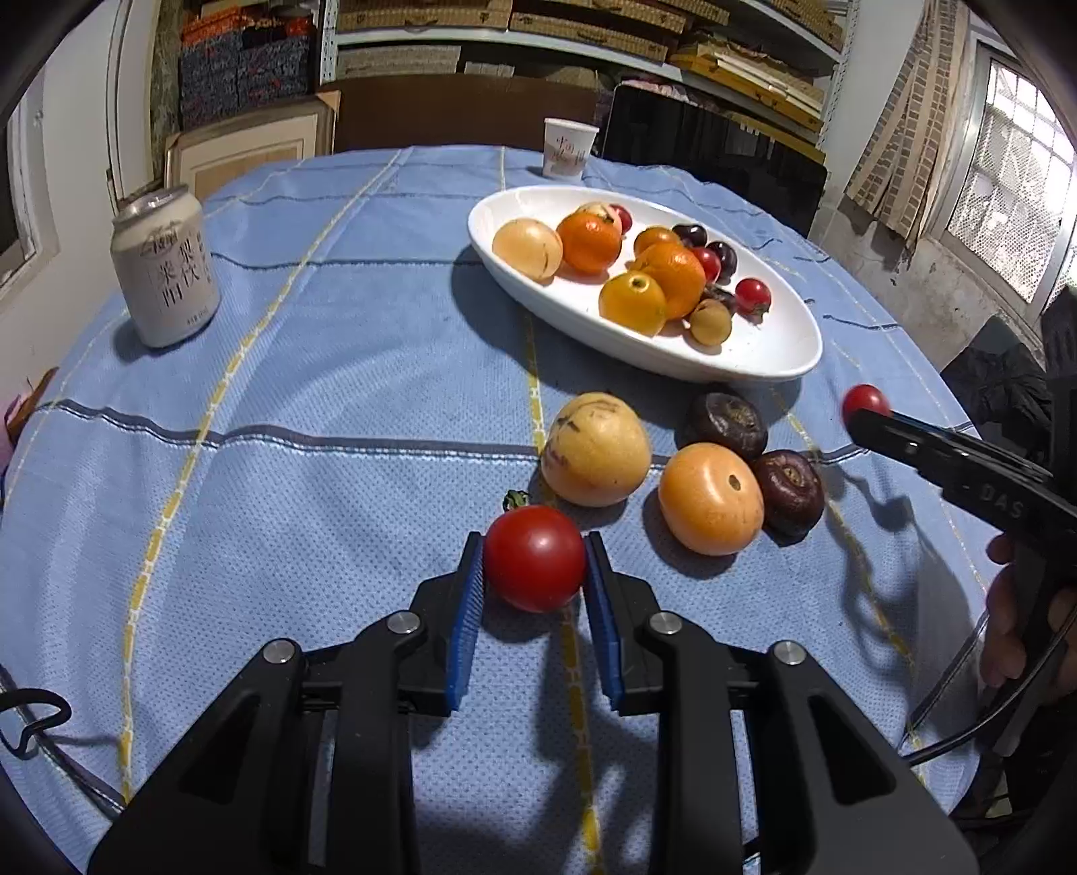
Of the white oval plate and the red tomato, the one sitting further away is the white oval plate.
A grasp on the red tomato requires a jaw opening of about 2.8 cm.
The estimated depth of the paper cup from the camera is 43.5 cm.
